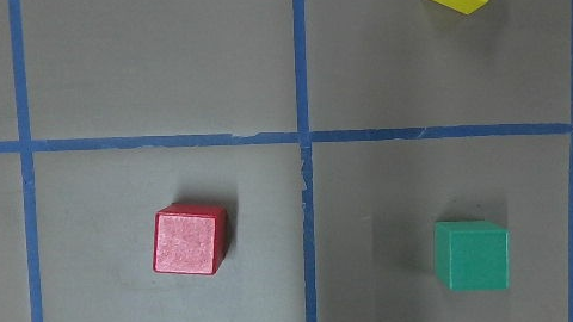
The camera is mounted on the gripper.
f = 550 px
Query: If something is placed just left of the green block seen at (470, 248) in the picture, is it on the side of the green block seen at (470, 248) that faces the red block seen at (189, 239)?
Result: yes
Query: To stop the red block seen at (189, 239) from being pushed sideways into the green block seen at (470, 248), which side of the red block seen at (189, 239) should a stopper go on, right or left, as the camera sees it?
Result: right
